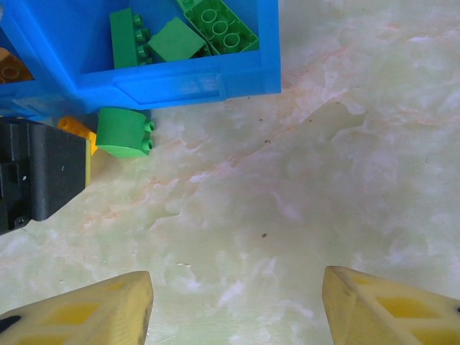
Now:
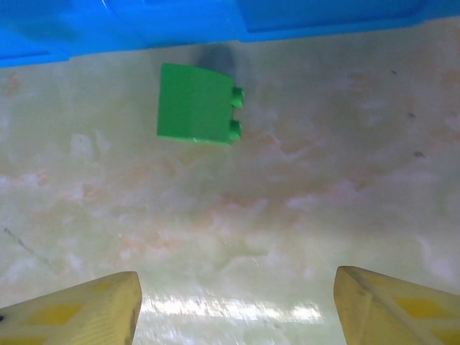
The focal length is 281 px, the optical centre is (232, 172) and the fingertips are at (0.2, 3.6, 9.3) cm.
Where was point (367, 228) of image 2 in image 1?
[240, 190]
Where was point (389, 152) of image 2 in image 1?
[250, 141]
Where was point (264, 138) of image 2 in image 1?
[176, 141]
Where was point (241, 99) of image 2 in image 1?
[150, 126]
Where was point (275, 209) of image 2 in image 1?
[183, 184]
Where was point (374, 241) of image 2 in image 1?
[245, 198]
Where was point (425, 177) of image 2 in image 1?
[272, 154]
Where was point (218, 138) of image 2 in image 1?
[137, 148]
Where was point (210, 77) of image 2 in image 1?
[129, 114]
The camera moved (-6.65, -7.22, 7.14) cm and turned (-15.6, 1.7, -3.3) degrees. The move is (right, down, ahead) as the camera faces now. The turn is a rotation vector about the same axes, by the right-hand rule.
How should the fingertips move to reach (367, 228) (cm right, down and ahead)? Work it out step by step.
Match in image 1: (240, 190)
Lens distortion: small
Corrected for the turn = (240, 190) rotated by (15.6, -1.7, 3.3) degrees = (233, 113)
Parallax in x = 233 - 367 = -134 px
Pixels from centre = 233 - 232 = 1 px
Depth = (focal length · move right - pixels from centre · move ahead) / parallax = (281 · (-6.65) - 1 · 7.14) / (-134) = (-1868.65 - 7.14) / (-134) = -1875.79 / (-134) = 14.0 cm
Right of the camera = (x - centre x) · depth / focal length = (367 - 232) · 14.0 / 281 = 6.7 cm
Down from the camera = (y - centre y) · depth / focal length = (228 - 172) · 14.0 / 281 = 2.8 cm
Offset = (right, down, depth) - fingertips = (6.7, 2.8, 14.0) - (0.2, 3.6, 9.3) = (6.5, -0.8, 4.7) cm
Would closing now pinch that exact spot? no
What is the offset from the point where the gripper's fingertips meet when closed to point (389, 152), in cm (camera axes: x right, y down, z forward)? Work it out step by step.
Match in image 1: (250, 141)
Lens distortion: small
Corrected for the turn = (250, 141) rotated by (15.6, -1.7, 3.3) degrees = (247, 60)
Parallax in x = 247 - 389 = -142 px
Pixels from centre = 247 - 232 = 15 px
Depth = (focal length · move right - pixels from centre · move ahead) / parallax = (281 · (-6.65) - 15 · 7.14) / (-142) = (-1868.65 - 107.1) / (-142) = -1975.75 / (-142) = 13.9 cm
Right of the camera = (x - centre x) · depth / focal length = (389 - 232) · 13.9 / 281 = 7.8 cm
Down from the camera = (y - centre y) · depth / focal length = (152 - 172) · 13.9 / 281 = -1.0 cm
Offset = (right, down, depth) - fingertips = (7.8, -1.0, 13.9) - (0.2, 3.6, 9.3) = (7.6, -4.6, 4.6) cm
Would closing now pinch that exact spot? no
